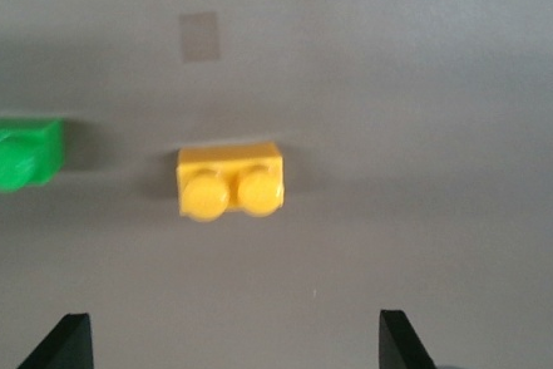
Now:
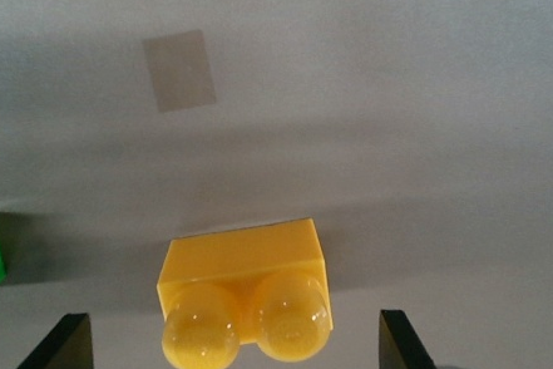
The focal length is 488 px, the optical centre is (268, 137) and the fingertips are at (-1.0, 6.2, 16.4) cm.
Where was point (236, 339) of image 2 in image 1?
[225, 201]
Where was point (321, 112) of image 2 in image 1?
[286, 71]
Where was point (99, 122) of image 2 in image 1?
[142, 65]
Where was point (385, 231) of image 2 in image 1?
[322, 153]
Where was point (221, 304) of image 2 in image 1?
[217, 180]
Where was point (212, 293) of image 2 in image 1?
[209, 175]
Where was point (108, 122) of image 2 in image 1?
[147, 66]
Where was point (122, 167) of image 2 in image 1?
[153, 96]
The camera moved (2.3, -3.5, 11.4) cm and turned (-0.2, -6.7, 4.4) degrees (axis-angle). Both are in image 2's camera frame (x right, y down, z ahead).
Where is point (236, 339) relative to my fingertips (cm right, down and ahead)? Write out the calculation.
Match in image 1: (225, 201)
Lens distortion: small
Without the rotation = (225, 201) rotated by (0.2, 6.7, -4.4) degrees = (287, 200)
Parallax in y = 200 - 339 = -139 px
Pixels from centre = 200 - 137 = 63 px
Depth = (focal length · move down - pixels from centre · move ahead) / parallax = (488 · (-3.5) - 63 · 11.4) / (-139) = (-1708 - 718.2) / (-139) = -2426.2 / (-139) = 17.5 cm
Right of the camera = (x - centre x) · depth / focal length = (236 - 268) · 17.5 / 488 = -1.1 cm
Down from the camera = (y - centre y) · depth / focal length = (339 - 137) · 17.5 / 488 = 7.2 cm
From the fingertips = (right, down, depth) - fingertips = (-1.1, 7.2, 17.5) - (-1.0, 6.2, 16.4) = (-0.1, 1.0, 1.1) cm
Would closing now pinch that exact spot? maybe
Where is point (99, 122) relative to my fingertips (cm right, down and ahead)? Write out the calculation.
Match in image 1: (142, 65)
Lens distortion: small
Without the rotation = (142, 65) rotated by (0.2, 6.7, -4.4) degrees = (196, 72)
Parallax in x = 196 - 99 = 97 px
Pixels from centre = 196 - 268 = -72 px
Depth = (focal length · move right - pixels from centre · move ahead) / parallax = (488 · 2.3 - (-72) · 11.4) / 97 = (1122.4 - (-820.8)) / 97 = 1943.2 / 97 = 20.0 cm
Right of the camera = (x - centre x) · depth / focal length = (99 - 268) · 20.0 / 488 = -6.9 cm
Down from the camera = (y - centre y) · depth / focal length = (122 - 137) · 20.0 / 488 = -0.6 cm
From the fingertips = (right, down, depth) - fingertips = (-6.9, -0.6, 20.0) - (-1.0, 6.2, 16.4) = (-5.9, -6.8, 3.6) cm
Would closing now pinch that exact spot? no
